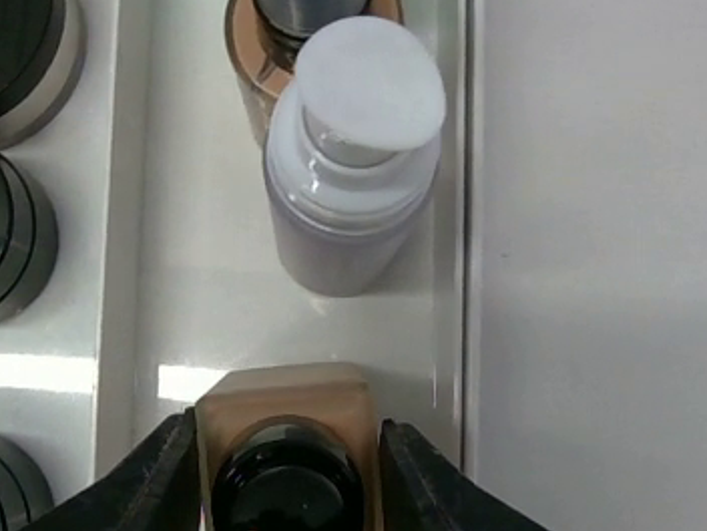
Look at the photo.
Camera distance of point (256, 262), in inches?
About 8.2 in.
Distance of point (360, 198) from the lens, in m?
About 0.124 m.
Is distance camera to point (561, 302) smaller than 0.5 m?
Yes.
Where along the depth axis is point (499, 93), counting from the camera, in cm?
About 22.1 cm.
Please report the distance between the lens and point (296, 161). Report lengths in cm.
About 12.2 cm.
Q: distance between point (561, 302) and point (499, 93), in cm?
About 5.9 cm.
